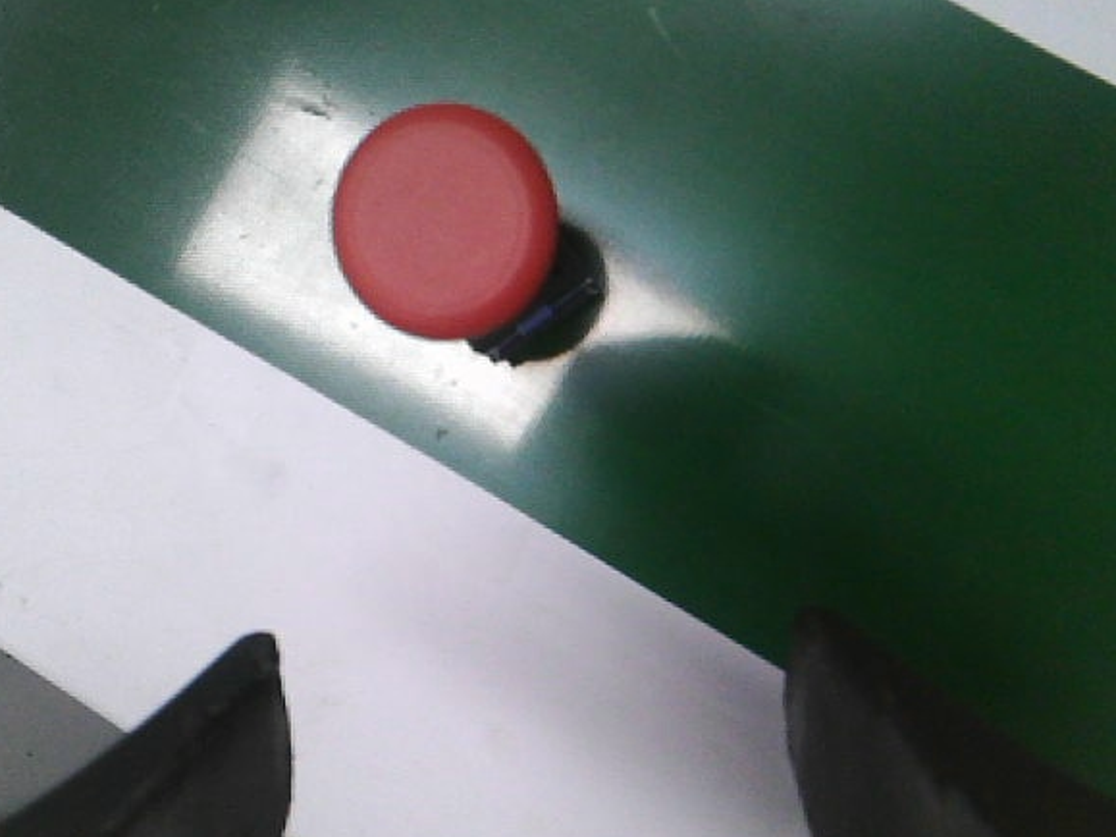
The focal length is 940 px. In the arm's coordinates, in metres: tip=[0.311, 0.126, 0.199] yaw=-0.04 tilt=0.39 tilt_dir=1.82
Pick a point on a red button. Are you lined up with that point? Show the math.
Red button: at (444, 197)
Spot straight below the gripper: (592, 576)
Gap right in the picture ≈ -0.007 m
Gap up in the picture ≈ 0.059 m
Picture right, in the arm's axes = (cos(yaw), sin(yaw)) = (cos(-0.04), sin(-0.04)) = (0.999, -0.040)
Picture up, in the arm's axes = (-sin(yaw), cos(yaw)) = (0.040, 0.999)
Move = gap right × picture right + gap up × picture up = -0.007 × (0.999, -0.040) + 0.059 × (0.040, 0.999) = (-0.005, 0.059) m
Goal = tip + move = (0.311, 0.126) + (-0.005, 0.059) = (0.306, 0.185) m
Distance to move = √((-0.005)² + 0.059²) = 0.059 m
Lined up (within 0.02 m)? 0.059 ≥ 0.02, so no
